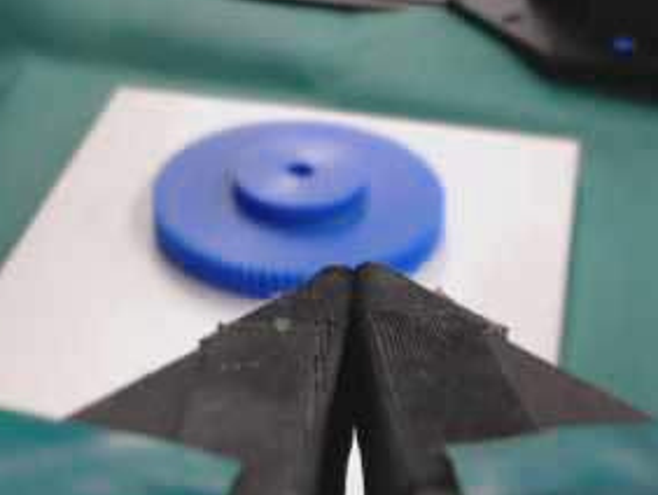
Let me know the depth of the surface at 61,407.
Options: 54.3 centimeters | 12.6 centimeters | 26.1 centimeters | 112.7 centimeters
54.3 centimeters
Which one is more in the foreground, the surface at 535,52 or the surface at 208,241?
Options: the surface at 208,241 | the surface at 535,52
the surface at 208,241
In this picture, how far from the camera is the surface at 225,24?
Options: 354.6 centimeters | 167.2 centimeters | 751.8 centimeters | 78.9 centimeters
78.9 centimeters
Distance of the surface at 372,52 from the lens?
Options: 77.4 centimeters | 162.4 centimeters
77.4 centimeters
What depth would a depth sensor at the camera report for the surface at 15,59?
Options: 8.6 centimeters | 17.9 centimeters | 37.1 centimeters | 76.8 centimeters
76.8 centimeters
